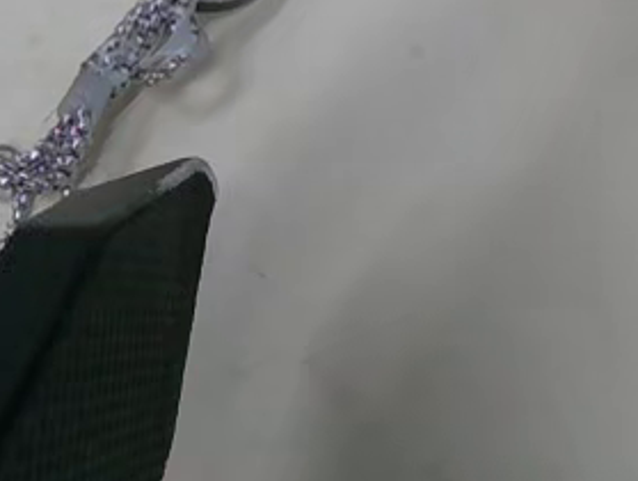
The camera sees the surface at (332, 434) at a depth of 5 in.
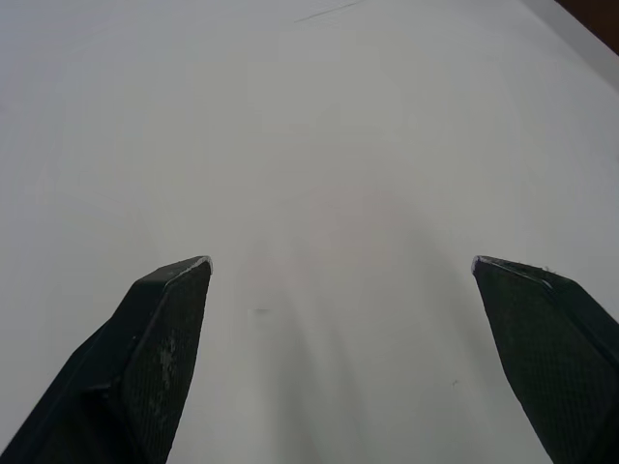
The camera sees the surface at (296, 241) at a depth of 8 in.
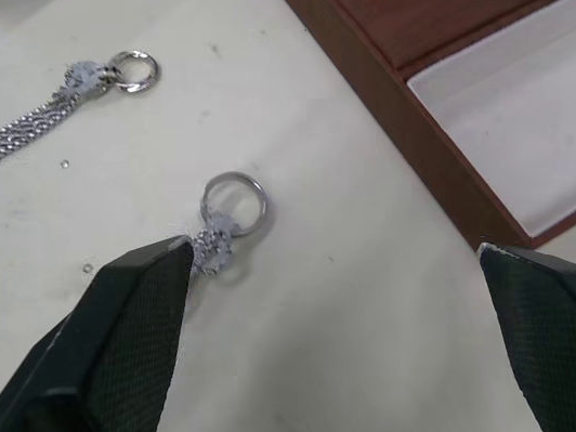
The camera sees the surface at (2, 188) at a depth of 6 in.
